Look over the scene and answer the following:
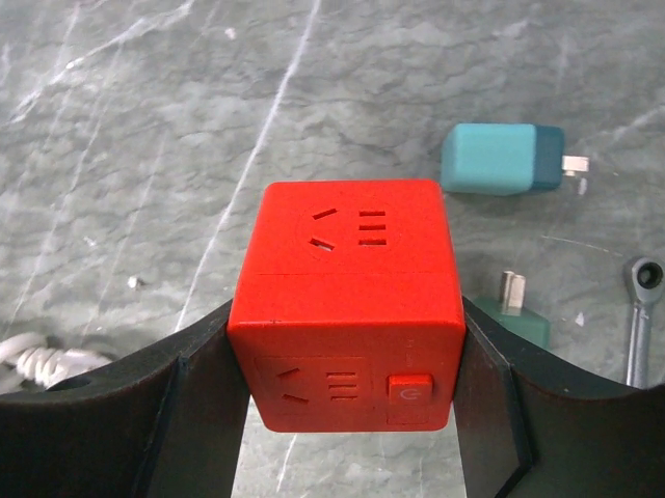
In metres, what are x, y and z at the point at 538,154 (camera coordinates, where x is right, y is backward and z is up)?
(0.083, -0.174, 0.038)

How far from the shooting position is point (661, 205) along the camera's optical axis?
0.691ft

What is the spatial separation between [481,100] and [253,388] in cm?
17.1

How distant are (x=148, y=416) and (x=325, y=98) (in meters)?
0.178

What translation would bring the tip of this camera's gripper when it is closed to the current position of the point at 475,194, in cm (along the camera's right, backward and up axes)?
(6.3, -6.8, 4.5)

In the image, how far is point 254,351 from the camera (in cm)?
11.6

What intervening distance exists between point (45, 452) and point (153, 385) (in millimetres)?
24

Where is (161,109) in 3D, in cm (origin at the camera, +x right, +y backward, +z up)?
(-8.3, -22.7, 6.8)

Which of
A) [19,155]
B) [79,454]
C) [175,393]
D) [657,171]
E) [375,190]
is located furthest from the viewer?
[19,155]

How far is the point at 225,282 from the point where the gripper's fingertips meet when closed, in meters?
0.100

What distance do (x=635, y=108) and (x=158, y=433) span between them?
0.244 meters

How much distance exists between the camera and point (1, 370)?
9.31 inches

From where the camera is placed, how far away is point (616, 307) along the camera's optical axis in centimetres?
21.5

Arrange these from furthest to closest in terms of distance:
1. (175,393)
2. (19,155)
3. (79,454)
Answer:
(19,155) > (175,393) > (79,454)

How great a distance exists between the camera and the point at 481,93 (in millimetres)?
215

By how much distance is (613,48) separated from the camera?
8.22 inches

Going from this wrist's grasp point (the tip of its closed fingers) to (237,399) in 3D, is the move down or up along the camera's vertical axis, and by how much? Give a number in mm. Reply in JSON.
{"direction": "down", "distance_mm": 23}

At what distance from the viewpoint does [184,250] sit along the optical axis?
0.753ft

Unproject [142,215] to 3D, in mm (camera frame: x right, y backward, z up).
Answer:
(-93, -230, 17)

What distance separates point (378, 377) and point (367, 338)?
17 mm

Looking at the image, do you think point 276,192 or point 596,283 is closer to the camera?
point 276,192

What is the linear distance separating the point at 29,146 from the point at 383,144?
173 millimetres

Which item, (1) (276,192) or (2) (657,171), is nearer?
(1) (276,192)

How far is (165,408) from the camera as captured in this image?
8.3cm

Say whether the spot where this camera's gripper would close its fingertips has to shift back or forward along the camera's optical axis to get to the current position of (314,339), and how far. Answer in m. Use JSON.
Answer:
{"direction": "back", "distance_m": 0.038}

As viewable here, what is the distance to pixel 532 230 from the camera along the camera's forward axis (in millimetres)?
216

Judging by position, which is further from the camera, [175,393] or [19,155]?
[19,155]
